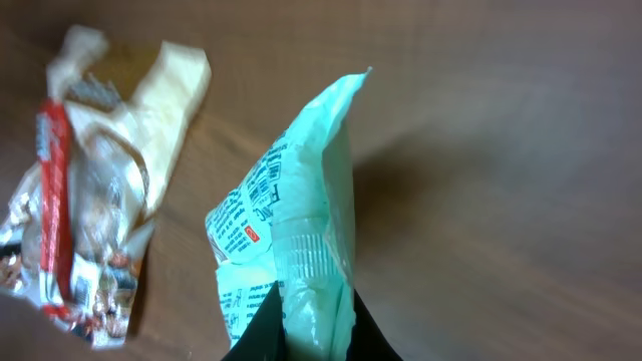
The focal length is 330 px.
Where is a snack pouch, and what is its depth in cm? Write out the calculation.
Pixel: (125, 90)
Edges: (49, 315), (136, 47)
Span in pixels = √((136 − 49)² + (315 − 47)²) = 282 px
Real span ≈ 21.3 cm
Depth = focal length × real span / span in pixels = 330 × 21.3 / 282 = 24.9 cm
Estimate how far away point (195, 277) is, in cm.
23.0
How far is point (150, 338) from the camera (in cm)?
24.5
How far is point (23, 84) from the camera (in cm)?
31.1
